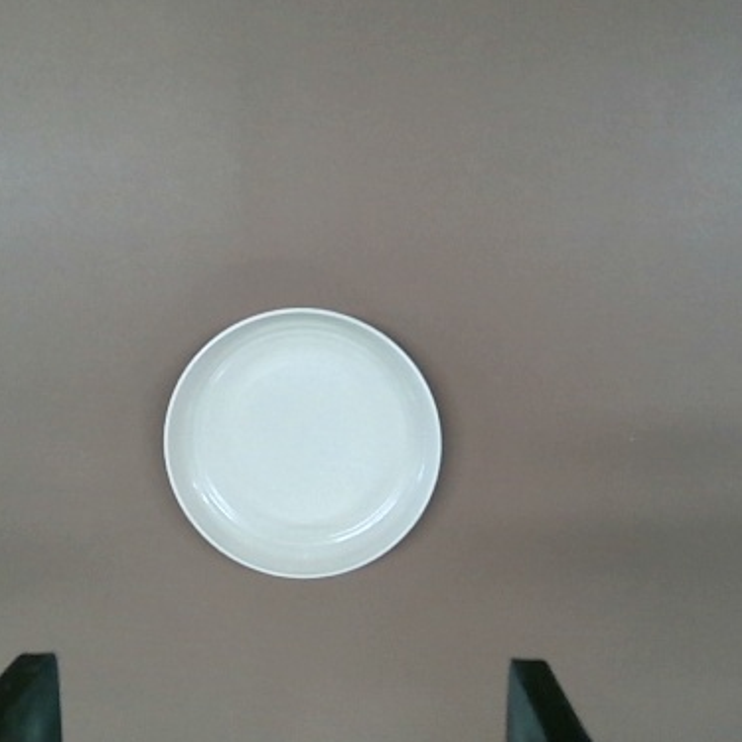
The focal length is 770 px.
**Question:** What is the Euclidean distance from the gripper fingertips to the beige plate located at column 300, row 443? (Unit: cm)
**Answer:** ~40.4 cm

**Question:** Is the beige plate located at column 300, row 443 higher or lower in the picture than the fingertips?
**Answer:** higher

